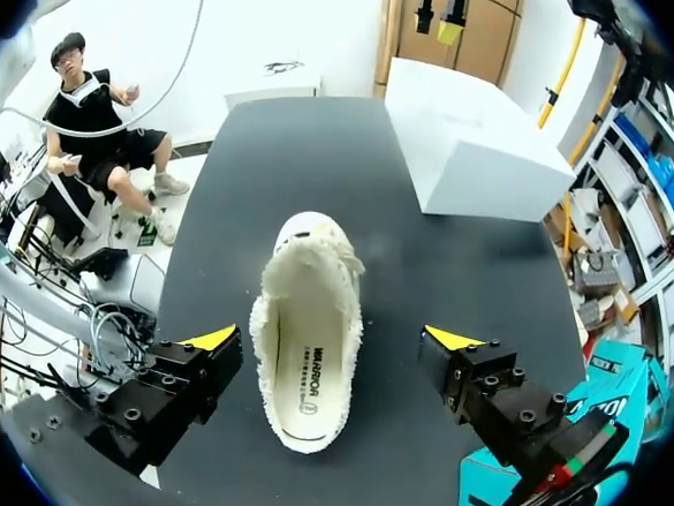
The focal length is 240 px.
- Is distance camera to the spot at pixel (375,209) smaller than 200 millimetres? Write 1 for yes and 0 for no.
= 0
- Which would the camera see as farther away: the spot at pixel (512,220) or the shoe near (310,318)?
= spot at pixel (512,220)
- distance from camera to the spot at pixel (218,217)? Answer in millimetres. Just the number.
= 335
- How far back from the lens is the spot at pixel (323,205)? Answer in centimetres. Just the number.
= 35.5
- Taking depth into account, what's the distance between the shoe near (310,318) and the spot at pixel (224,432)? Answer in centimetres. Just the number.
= 17.1
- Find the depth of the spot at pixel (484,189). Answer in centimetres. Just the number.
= 30.5
